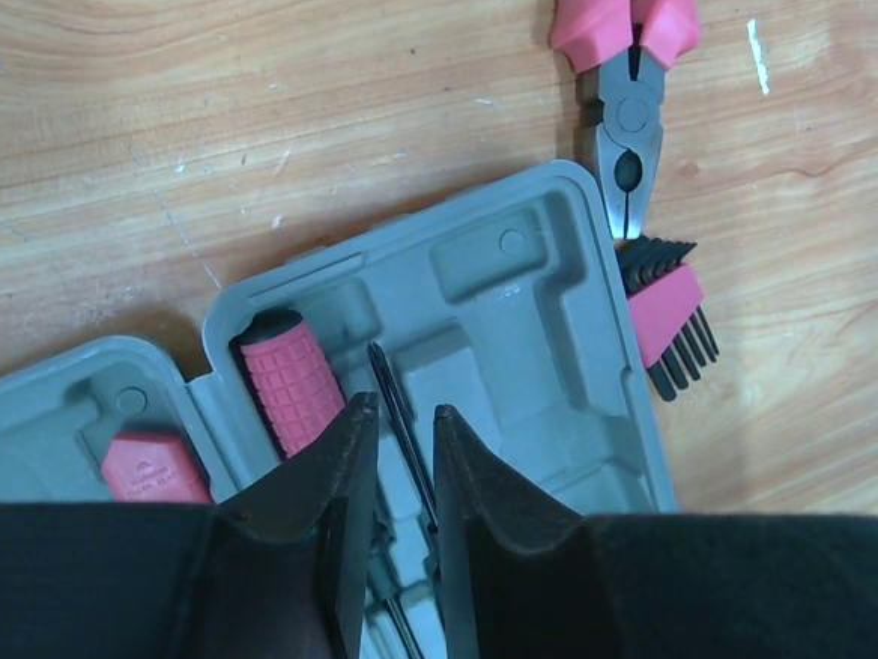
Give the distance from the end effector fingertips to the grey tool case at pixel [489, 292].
About 5.5 cm.
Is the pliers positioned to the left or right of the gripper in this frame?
Right.
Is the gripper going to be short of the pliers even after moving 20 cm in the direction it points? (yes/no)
No.
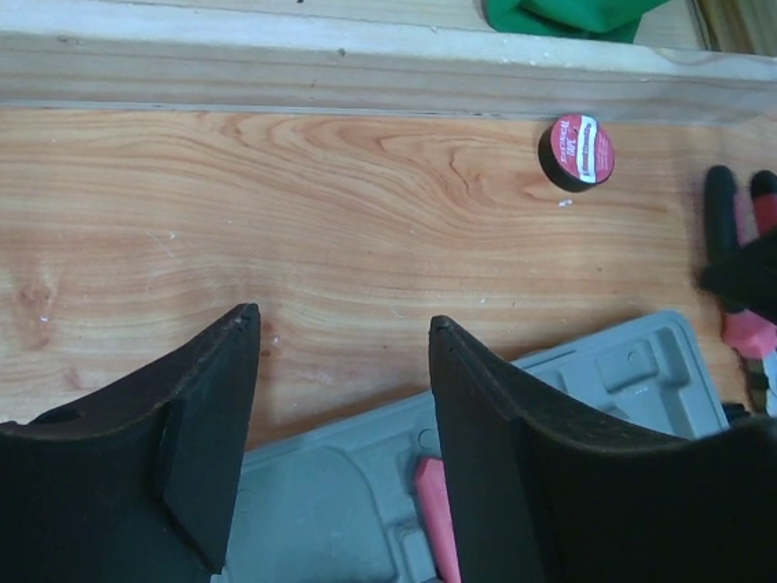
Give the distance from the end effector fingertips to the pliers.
About 26.4 cm.
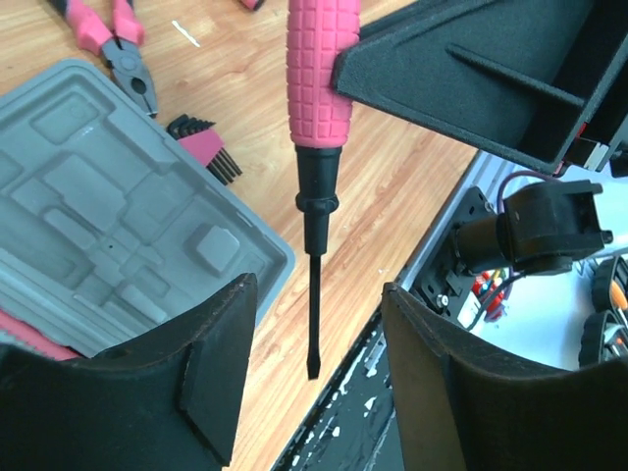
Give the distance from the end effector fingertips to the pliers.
About 24.1 cm.
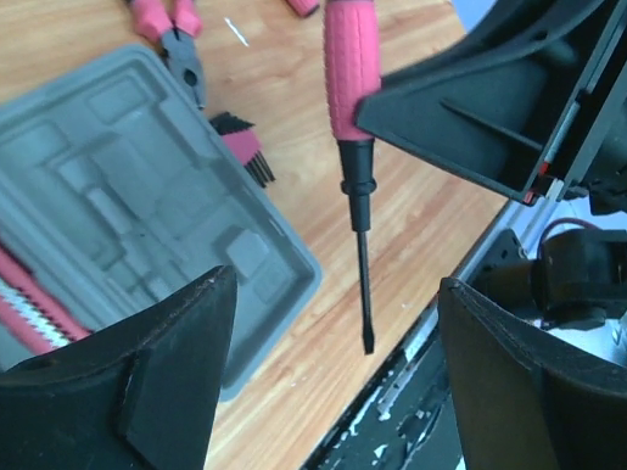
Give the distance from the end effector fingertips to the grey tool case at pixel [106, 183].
About 18.1 cm.
